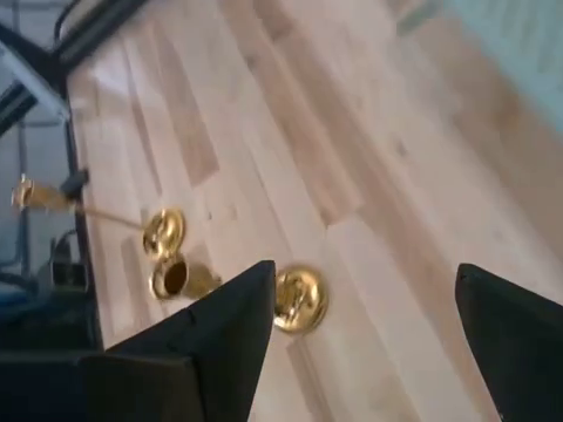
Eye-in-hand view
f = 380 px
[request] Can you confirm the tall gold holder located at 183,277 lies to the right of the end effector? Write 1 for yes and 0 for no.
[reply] 0
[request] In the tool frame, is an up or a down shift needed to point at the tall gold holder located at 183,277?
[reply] Down.
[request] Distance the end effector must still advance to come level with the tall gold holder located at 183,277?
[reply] 0.12 m.
